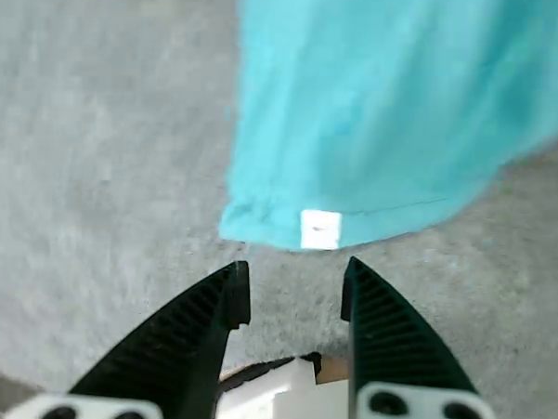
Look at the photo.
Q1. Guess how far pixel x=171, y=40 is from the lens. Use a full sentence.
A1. Relative to the camera, pixel x=171, y=40 sits at a depth of 6.4 inches.

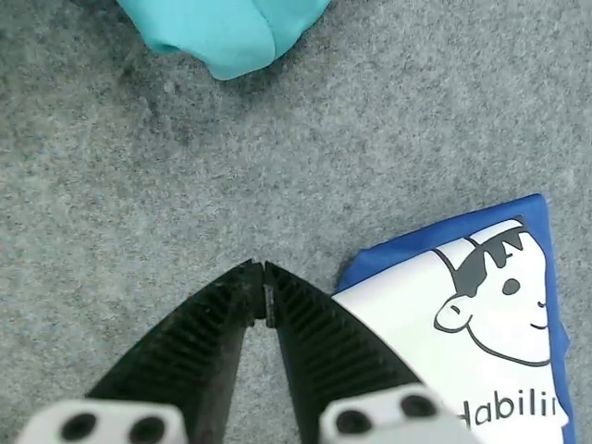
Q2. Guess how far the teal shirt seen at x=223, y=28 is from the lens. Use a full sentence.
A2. Relative to the camera, the teal shirt seen at x=223, y=28 sits at a depth of 5.7 inches.

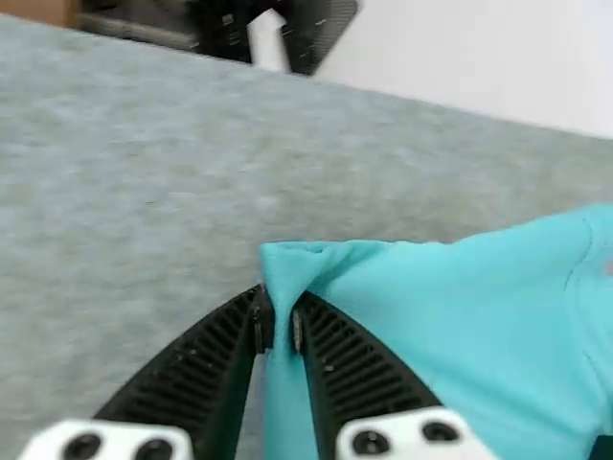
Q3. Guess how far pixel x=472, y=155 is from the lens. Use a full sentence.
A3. Relative to the camera, pixel x=472, y=155 sits at a depth of 14.4 inches.

